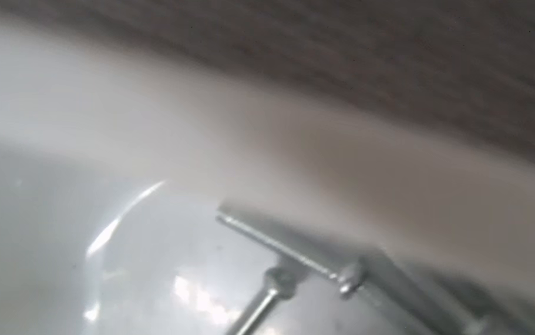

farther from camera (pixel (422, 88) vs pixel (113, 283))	pixel (113, 283)
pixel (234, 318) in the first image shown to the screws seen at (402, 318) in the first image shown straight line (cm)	4
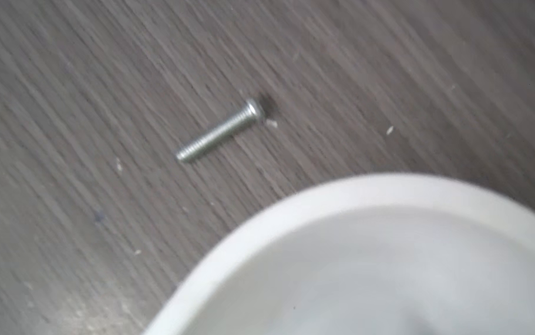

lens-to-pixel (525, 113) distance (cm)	12
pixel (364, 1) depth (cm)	14
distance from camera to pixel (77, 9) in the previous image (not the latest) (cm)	10
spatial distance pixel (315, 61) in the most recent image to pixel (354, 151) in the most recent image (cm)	3
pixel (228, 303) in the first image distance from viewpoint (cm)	9
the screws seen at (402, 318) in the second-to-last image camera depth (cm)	8
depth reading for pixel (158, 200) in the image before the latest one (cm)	9
